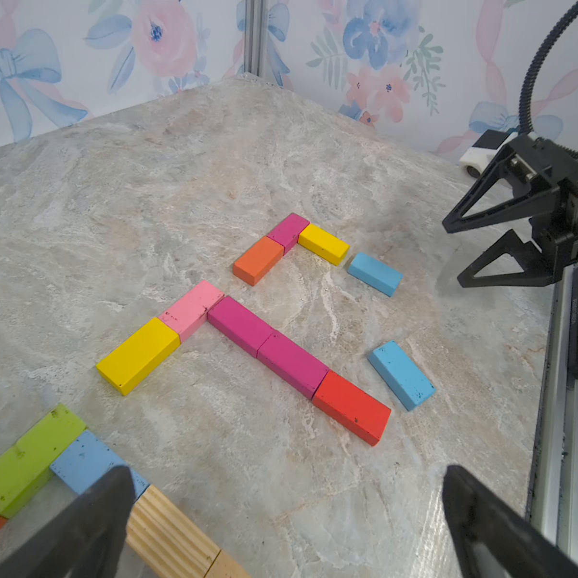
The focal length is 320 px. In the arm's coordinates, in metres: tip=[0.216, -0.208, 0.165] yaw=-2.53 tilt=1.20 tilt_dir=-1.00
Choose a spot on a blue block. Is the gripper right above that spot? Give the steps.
Blue block: pixel (413, 388)
Spot straight below the gripper: (261, 547)
Error right in the image ≈ 0.127 m
Error up in the image ≈ 0.106 m
Image right, in the arm's axes = (cos(yaw), sin(yaw)) = (cos(-2.53), sin(-2.53)) = (-0.819, -0.574)
Image up, in the arm's axes = (-sin(yaw), cos(yaw)) = (0.574, -0.819)
Move = error right × image right + error up × image up = 0.127 × (-0.819, -0.574) + 0.106 × (0.574, -0.819) = (-0.043, -0.160) m
Target = tip + move = (0.216, -0.208) + (-0.043, -0.160) = (0.173, -0.368) m
Length of the move = √((-0.043)² + (-0.160)²) = 0.166 m
Lined up (within 0.02 m)? 0.166 ≥ 0.02, so no
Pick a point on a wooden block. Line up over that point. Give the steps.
Wooden block: pixel (165, 538)
Spot straight below the gripper: (261, 547)
Error right in the image ≈ -0.059 m
Error up in the image ≈ 0.003 m
Image right, in the arm's axes = (cos(yaw), sin(yaw)) = (cos(-2.53), sin(-2.53)) = (-0.819, -0.574)
Image up, in the arm's axes = (-sin(yaw), cos(yaw)) = (0.574, -0.819)
Move = error right × image right + error up × image up = -0.059 × (-0.819, -0.574) + 0.003 × (0.574, -0.819) = (0.050, 0.031) m
Target = tip + move = (0.216, -0.208) + (0.050, 0.031) = (0.266, -0.177) m
Length of the move = √(0.050² + 0.031²) = 0.059 m
Already lined up (within 0.02 m)? 0.059 ≥ 0.02, so no
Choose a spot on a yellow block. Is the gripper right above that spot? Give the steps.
Yellow block: pixel (127, 366)
Spot straight below the gripper: (261, 547)
Error right in the image ≈ -0.115 m
Error up in the image ≈ 0.108 m
Image right, in the arm's axes = (cos(yaw), sin(yaw)) = (cos(-2.53), sin(-2.53)) = (-0.819, -0.574)
Image up, in the arm's axes = (-sin(yaw), cos(yaw)) = (0.574, -0.819)
Move = error right × image right + error up × image up = -0.115 × (-0.819, -0.574) + 0.108 × (0.574, -0.819) = (0.156, -0.022) m
Target = tip + move = (0.216, -0.208) + (0.156, -0.022) = (0.372, -0.230) m
Length of the move = √(0.156² + (-0.022)²) = 0.158 m
Lined up (within 0.02 m)? 0.158 ≥ 0.02, so no
